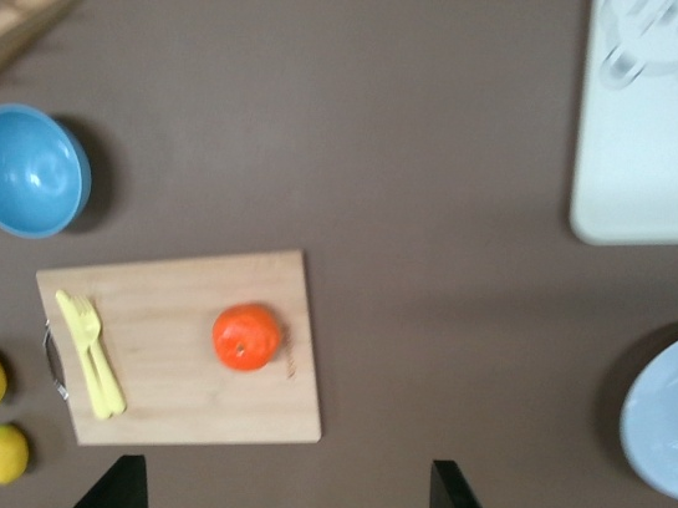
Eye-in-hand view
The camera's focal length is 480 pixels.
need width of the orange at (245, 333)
The real width of the orange at (245, 333) is roughly 73 millimeters.
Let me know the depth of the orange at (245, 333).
From the lens, the orange at (245, 333) is about 518 millimeters away.
